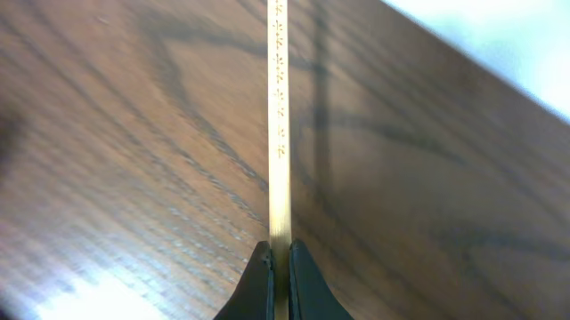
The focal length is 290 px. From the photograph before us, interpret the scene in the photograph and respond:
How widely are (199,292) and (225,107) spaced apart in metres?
0.09

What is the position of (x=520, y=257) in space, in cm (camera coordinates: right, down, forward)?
(12.7, 5.3, 15.2)

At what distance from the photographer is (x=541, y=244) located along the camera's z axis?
155mm

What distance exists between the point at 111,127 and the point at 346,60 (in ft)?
0.43

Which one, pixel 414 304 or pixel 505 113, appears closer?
pixel 414 304

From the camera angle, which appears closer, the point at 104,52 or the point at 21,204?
the point at 21,204

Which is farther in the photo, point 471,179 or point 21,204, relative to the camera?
point 471,179

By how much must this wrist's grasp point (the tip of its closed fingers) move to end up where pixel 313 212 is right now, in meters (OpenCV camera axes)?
(0.016, -0.008, 0.051)

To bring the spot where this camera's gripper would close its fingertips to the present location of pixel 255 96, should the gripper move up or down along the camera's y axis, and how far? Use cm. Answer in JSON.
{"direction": "up", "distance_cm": 6.8}

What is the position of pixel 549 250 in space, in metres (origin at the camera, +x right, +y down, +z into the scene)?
(0.145, 0.050, 0.155)

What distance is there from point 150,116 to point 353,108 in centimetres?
10.8

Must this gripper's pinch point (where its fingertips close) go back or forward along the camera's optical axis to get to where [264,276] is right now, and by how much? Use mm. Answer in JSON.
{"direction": "back", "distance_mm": 20}

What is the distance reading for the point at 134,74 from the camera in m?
0.15

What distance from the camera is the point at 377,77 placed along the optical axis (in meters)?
0.17

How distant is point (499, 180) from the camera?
6.32 inches

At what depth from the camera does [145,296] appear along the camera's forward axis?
12.9 cm

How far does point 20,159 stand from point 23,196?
0.059 feet

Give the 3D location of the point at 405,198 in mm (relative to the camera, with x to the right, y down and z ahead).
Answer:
(65, 21, 153)

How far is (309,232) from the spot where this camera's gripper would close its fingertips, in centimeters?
5.1

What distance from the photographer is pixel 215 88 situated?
6.08 inches

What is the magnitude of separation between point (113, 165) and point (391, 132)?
0.475ft

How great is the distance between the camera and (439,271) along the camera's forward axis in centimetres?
14.6

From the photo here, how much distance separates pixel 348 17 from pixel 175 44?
0.10 meters

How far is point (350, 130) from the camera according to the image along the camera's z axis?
157 mm

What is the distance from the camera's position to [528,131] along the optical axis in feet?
0.56
